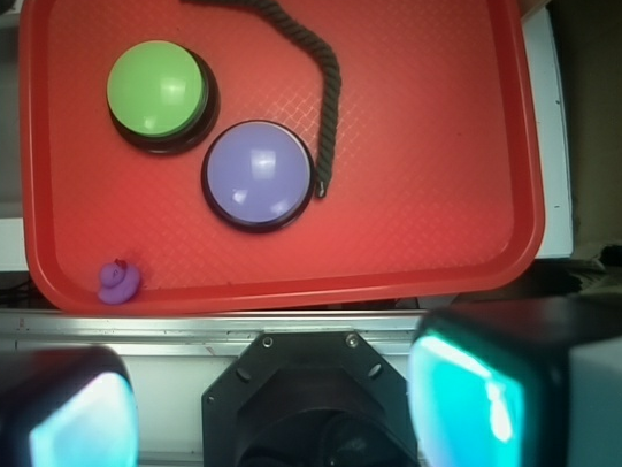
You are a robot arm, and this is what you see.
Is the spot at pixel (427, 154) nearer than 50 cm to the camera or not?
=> Yes
